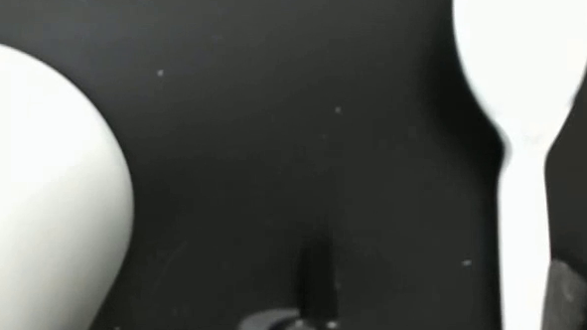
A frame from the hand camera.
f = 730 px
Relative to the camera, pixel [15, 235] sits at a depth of 115 millimeters.
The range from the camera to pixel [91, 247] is 142 millimeters.
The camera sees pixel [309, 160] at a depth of 161 millimeters.
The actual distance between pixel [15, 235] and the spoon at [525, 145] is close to 100 millimeters.
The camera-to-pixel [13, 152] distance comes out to 126 millimeters.
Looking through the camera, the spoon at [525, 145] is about 151 millimeters away.
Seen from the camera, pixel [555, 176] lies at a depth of 158 millimeters.
